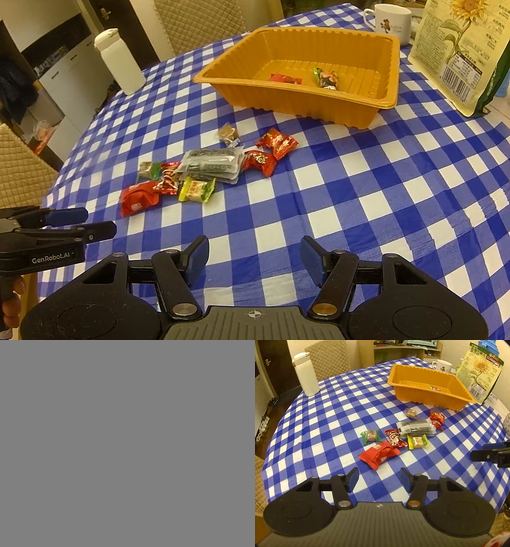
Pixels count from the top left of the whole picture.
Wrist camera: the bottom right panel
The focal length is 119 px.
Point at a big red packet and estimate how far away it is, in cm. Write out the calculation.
Pixel: (380, 454)
Opposite edges: (366, 463), (391, 445)
Size in the image = √((391 − 366)² + (463 − 445)²) = 31 px
True size ≈ 5.9 cm
Distance from the camera = focal length × true size ÷ size in the image = 119 × 5.9 ÷ 31 = 22.6 cm
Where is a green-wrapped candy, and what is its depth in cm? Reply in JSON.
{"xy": [371, 436], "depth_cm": 25.3}
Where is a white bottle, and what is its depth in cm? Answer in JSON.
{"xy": [306, 374], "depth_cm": 33.0}
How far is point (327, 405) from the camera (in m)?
0.350
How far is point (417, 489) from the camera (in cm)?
7.5
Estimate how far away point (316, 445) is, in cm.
25.1
